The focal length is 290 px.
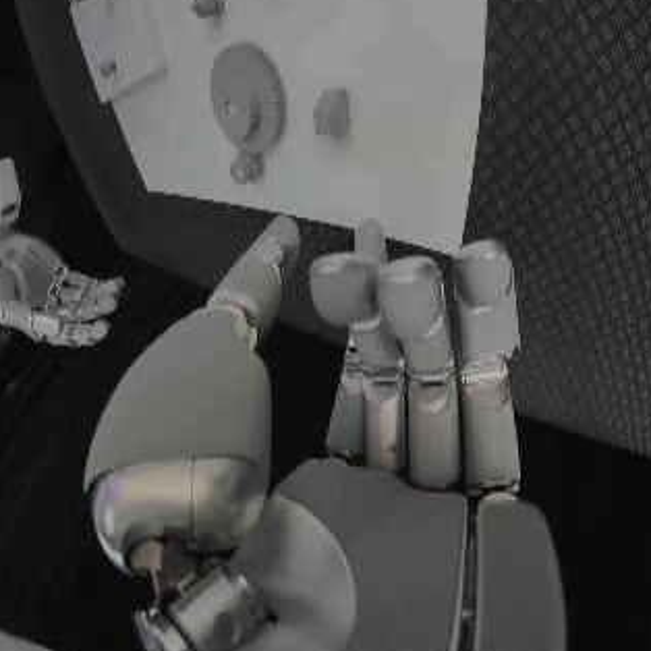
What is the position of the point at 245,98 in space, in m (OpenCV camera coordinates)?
(-0.050, -0.114, 0.150)

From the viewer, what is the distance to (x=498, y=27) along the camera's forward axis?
0.083 m

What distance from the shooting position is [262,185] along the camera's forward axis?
21.7 cm

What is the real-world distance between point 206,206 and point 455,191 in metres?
0.252

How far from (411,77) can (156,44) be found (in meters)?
0.203

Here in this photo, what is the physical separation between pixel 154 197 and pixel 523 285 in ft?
1.397

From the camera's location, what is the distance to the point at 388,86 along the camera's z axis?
0.411 ft

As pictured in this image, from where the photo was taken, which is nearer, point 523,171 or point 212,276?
point 523,171

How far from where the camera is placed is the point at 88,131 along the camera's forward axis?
0.323 m

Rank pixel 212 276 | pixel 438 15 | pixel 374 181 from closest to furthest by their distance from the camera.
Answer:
pixel 438 15 < pixel 374 181 < pixel 212 276

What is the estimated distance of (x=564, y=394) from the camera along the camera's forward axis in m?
0.186

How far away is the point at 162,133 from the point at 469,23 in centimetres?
28.5

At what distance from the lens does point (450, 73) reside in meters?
0.106

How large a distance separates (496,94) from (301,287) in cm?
21.5

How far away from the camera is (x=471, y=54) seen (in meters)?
0.096

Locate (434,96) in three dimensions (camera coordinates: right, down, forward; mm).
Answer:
(56, -92, 118)

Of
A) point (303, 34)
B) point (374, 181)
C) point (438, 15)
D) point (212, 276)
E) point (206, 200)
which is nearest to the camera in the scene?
point (438, 15)

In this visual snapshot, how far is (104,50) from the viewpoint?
0.559 feet

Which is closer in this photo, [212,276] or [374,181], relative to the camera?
[374,181]

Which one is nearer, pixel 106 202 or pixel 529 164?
pixel 529 164

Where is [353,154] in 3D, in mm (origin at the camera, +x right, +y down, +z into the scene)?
(18, -85, 162)

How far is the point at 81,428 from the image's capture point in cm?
70.7

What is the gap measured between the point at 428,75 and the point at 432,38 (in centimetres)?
1.6
